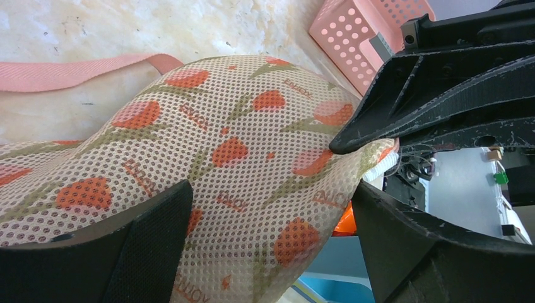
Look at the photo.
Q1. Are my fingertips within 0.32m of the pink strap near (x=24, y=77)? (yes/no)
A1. yes

